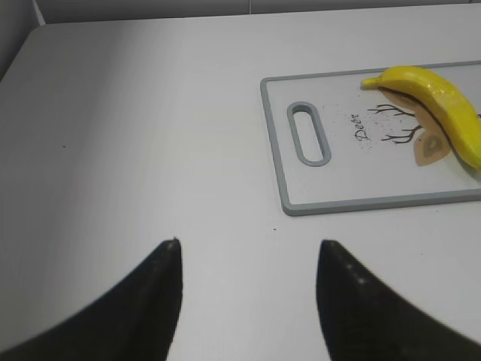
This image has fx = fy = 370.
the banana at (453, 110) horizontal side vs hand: right
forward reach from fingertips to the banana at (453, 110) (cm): 32.7
